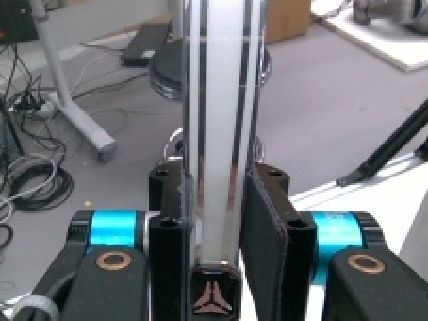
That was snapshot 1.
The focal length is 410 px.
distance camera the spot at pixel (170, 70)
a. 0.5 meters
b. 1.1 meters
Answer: b
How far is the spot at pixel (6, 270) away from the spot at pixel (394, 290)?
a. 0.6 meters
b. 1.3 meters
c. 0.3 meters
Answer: b
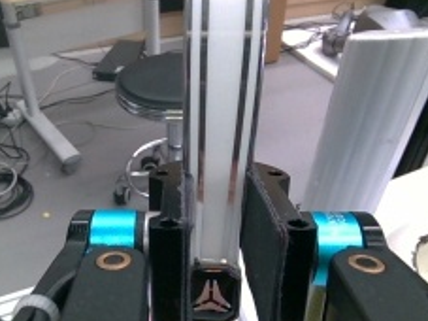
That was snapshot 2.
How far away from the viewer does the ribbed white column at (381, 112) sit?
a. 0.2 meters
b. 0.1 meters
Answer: b
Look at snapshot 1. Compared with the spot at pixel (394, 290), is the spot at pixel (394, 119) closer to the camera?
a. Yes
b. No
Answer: b
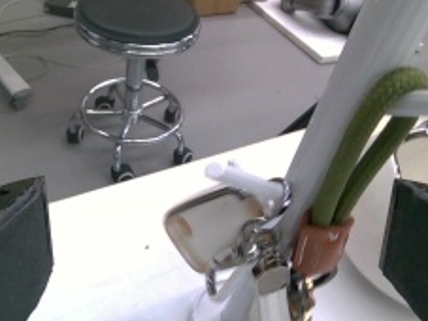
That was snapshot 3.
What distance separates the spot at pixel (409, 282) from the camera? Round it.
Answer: 0.1 meters
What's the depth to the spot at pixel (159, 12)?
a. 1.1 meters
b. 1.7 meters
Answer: a
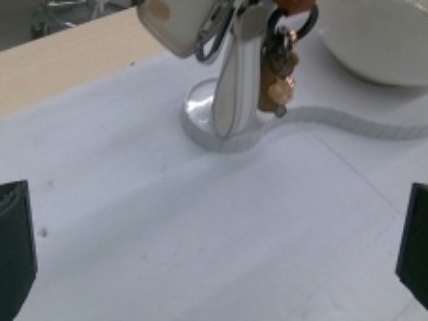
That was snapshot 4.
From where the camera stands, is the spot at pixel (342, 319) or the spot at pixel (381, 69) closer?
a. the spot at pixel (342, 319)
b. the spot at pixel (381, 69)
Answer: a
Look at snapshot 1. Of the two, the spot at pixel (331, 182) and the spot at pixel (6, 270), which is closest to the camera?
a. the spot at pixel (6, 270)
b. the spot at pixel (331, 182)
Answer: a
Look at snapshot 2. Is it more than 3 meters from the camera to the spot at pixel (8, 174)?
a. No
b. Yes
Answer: a
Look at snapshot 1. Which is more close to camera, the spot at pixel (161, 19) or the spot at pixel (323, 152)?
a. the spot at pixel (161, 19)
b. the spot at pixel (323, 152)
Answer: b
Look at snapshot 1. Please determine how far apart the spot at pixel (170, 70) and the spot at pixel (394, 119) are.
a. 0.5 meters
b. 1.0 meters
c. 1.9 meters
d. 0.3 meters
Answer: b
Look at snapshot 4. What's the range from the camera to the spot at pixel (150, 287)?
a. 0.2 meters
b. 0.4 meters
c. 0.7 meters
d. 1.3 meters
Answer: a
